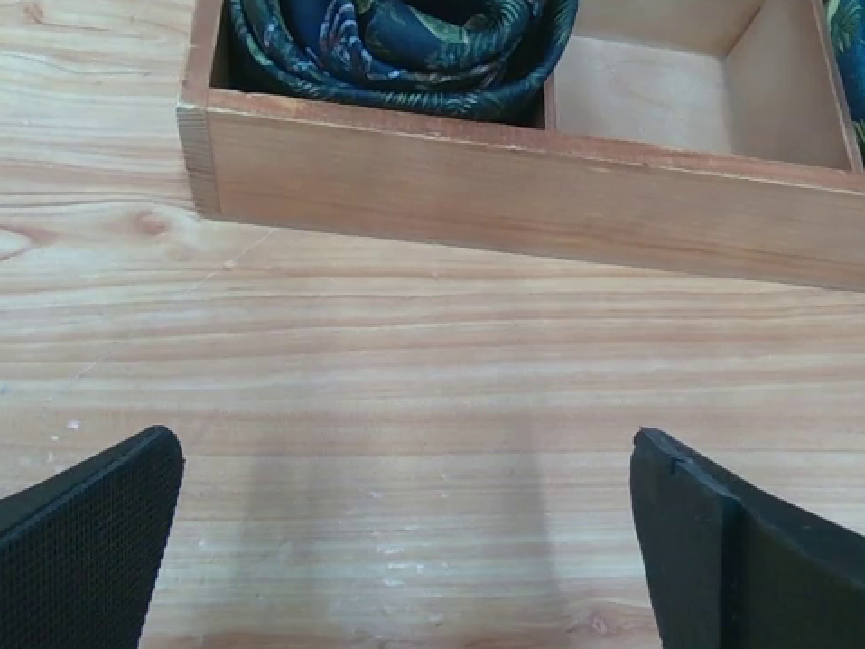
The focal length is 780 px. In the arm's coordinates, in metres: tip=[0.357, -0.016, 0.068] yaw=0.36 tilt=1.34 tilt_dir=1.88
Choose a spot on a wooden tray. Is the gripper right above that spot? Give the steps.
Wooden tray: at (652, 217)
Where the gripper would land: (375, 517)
Error right in the picture ≈ 0.072 m
Error up in the picture ≈ 0.080 m
Picture right, in the arm's axes = (cos(yaw), sin(yaw)) = (cos(0.36), sin(0.36)) = (0.936, 0.352)
Picture up, in the arm's axes = (-sin(yaw), cos(yaw)) = (-0.352, 0.936)
Move = error right × picture right + error up × picture up = 0.072 × (0.936, 0.352) + 0.080 × (-0.352, 0.936) = (0.039, 0.100) m
Goal = tip + move = (0.357, -0.016) + (0.039, 0.100) = (0.396, 0.084) m
Length of the move = √(0.039² + 0.100²) = 0.107 m
Lined up (within 0.02 m)? 0.107 ≥ 0.02, so no
